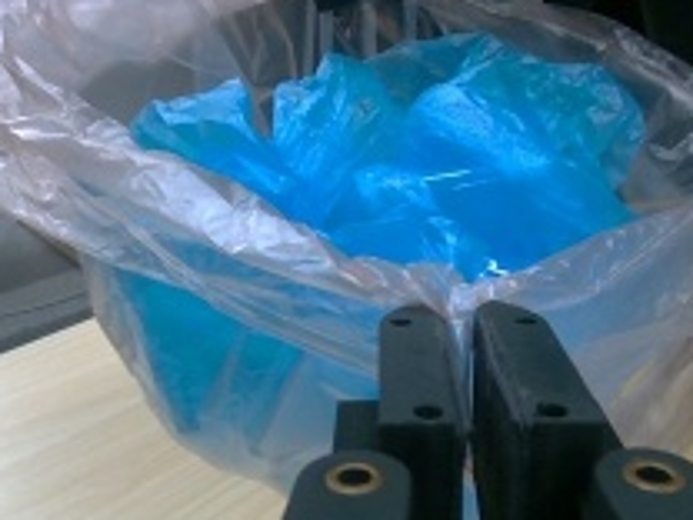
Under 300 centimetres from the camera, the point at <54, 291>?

yes

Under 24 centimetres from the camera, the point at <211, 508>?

no

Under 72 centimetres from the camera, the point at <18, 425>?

yes

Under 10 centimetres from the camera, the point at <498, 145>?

no

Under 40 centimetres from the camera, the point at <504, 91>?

yes

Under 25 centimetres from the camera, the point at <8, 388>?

no

